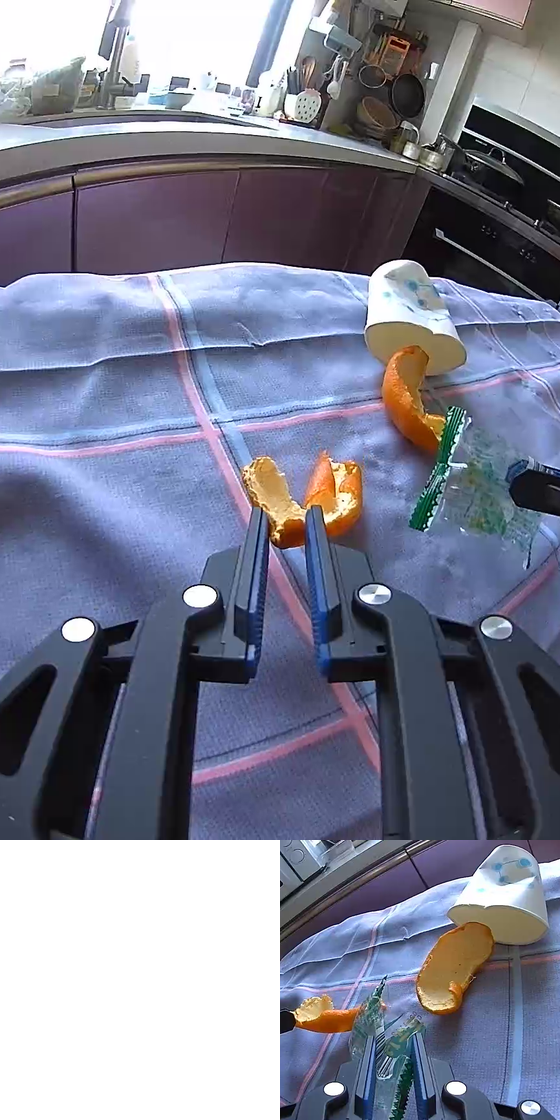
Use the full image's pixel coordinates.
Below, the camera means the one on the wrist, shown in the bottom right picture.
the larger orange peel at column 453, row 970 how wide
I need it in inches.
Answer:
1.5 inches
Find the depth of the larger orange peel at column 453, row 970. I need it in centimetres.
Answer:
17.8 centimetres
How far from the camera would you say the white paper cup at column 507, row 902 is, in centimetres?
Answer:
15.5 centimetres
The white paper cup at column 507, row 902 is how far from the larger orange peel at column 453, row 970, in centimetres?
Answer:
6.5 centimetres
